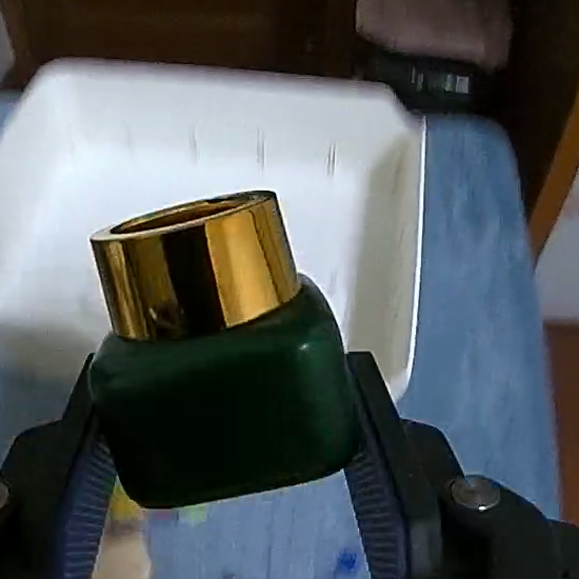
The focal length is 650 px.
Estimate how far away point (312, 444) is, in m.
0.086
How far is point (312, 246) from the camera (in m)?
0.489
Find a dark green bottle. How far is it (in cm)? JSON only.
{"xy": [219, 382], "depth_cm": 8.6}
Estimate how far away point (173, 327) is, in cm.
9.2
